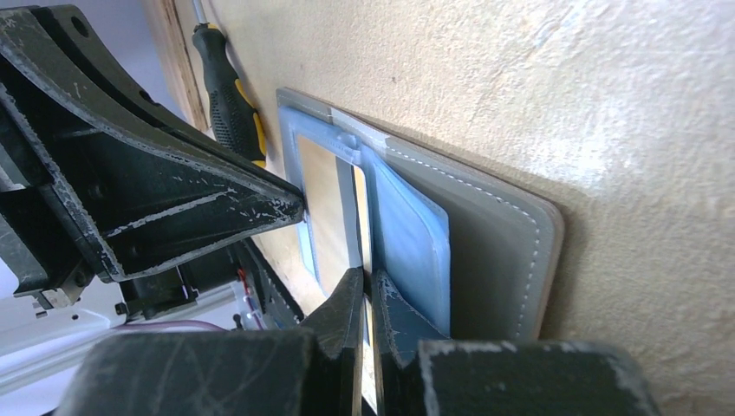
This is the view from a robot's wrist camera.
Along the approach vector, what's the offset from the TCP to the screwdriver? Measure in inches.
About 4.6 inches.
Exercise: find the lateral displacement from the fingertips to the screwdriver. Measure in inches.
My estimate is 3.3 inches left.
